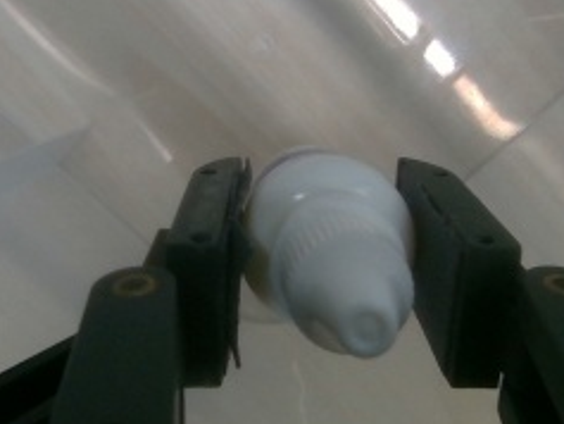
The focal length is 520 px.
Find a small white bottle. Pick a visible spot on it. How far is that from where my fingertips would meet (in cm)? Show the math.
Where the fingertips would meet: pixel (310, 204), depth ~ 11.2 cm
Small white bottle: pixel (329, 217), depth ~ 8.0 cm
Forward = object depth - fingertip depth = 8.0 - 11.2 = -3.2 cm
Right of the fingertips ~ 0.0 cm
Down from the fingertips ~ 0.0 cm
Total distance = sqrt(forward**2 + right**2 + down**2) = sqrt((-3.2)**2 + 0.0**2 + 0.0**2) = 3.2 cm
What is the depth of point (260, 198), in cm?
9.2
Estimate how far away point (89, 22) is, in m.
0.148
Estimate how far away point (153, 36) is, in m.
0.149
